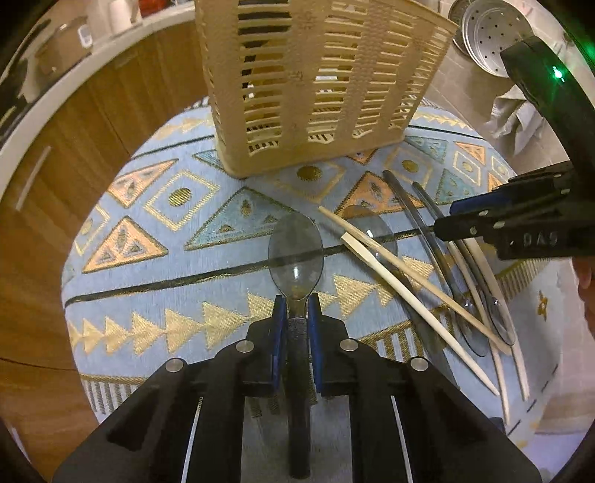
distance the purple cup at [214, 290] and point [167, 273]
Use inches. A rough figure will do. Not in view
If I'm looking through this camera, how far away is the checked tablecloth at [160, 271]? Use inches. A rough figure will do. No checked tablecloth visible
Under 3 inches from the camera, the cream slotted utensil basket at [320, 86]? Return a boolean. False
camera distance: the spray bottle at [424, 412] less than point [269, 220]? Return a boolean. Not in view
